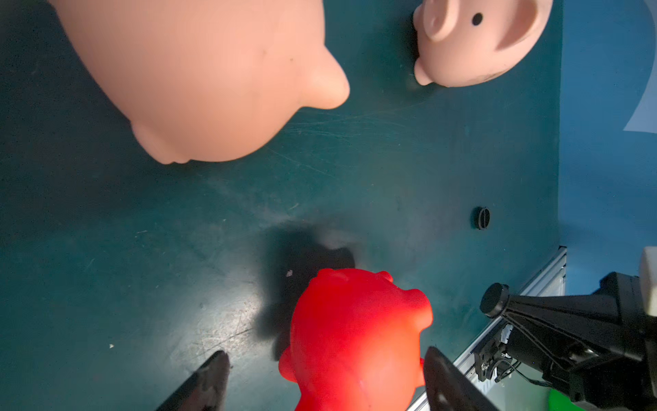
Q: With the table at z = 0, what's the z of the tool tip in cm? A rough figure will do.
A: 12 cm.
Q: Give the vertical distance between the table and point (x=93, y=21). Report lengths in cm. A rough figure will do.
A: 9 cm.
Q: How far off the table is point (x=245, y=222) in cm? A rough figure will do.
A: 0 cm.
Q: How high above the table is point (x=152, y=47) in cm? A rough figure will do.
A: 9 cm.
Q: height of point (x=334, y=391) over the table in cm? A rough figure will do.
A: 9 cm.
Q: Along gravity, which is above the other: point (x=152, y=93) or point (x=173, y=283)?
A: Point (x=152, y=93).
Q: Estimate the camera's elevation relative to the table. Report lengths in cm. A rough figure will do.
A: 19 cm.
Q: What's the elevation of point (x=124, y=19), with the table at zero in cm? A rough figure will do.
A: 9 cm.
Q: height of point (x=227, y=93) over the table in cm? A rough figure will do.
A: 9 cm.
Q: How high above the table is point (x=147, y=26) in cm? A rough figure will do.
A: 9 cm.
